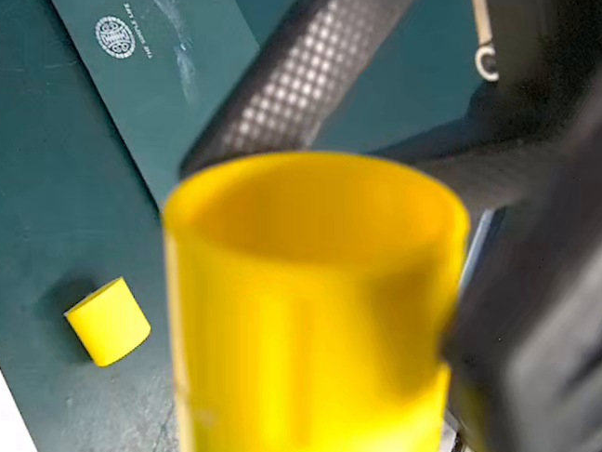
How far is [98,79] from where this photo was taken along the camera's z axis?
0.936ft

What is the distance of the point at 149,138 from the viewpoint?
0.972ft

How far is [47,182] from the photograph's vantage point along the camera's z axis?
264 mm

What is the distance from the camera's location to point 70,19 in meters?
0.28

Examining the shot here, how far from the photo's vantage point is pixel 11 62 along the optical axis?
263mm

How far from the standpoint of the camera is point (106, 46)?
0.29 m

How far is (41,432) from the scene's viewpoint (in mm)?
248

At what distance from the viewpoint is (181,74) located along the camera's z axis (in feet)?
1.03
